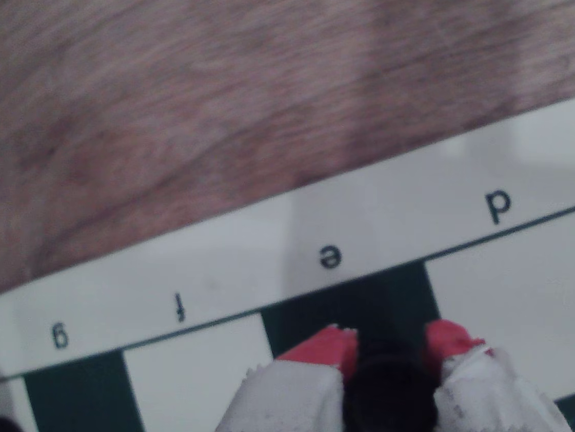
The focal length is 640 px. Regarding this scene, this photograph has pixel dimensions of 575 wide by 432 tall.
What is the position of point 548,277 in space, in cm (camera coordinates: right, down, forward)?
(5.3, 1.3, 12.2)

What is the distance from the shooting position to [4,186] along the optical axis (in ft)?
0.55

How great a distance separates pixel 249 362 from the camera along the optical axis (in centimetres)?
13.8

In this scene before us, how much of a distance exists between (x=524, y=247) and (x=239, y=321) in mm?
64

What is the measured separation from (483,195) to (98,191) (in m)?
0.10

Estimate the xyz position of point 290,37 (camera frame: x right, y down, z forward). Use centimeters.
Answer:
(0.0, -4.3, 14.7)

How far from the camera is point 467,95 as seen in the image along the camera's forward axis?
133mm

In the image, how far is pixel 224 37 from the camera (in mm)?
153

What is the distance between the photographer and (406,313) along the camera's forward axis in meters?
0.13

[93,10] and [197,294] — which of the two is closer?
[197,294]

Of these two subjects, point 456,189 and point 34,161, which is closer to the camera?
point 456,189

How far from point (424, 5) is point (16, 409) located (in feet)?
0.50

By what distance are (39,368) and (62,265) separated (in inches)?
1.16

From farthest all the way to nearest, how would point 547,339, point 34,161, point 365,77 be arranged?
point 34,161 → point 365,77 → point 547,339

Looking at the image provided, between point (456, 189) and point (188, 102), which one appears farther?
point (188, 102)

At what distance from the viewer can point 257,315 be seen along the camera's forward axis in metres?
0.14

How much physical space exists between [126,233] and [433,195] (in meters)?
0.07

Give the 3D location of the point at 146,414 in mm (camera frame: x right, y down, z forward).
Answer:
(-35, 48, 143)

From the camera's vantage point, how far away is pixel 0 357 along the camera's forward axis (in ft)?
0.53

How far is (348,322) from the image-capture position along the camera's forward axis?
0.13 metres

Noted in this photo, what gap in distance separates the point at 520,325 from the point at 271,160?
0.07 metres

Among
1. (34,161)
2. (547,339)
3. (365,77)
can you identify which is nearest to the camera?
(547,339)

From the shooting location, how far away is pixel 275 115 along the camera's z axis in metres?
0.14
